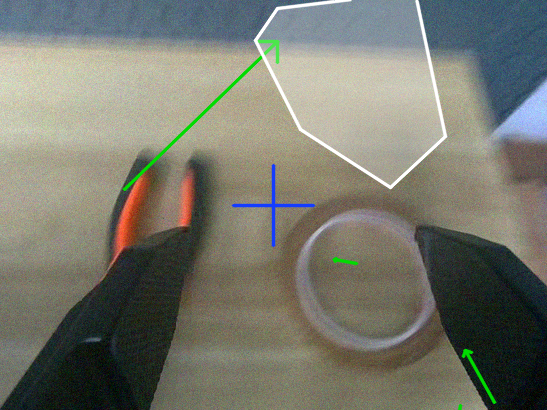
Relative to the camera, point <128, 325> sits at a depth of 6.2 cm.
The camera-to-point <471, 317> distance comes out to 7.6 cm.
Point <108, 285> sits 6.5 cm from the camera.
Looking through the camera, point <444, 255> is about 8.7 cm away.
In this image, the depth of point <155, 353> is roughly 7.2 cm.
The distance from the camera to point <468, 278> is 7.7 cm.
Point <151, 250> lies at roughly 7.5 cm from the camera.
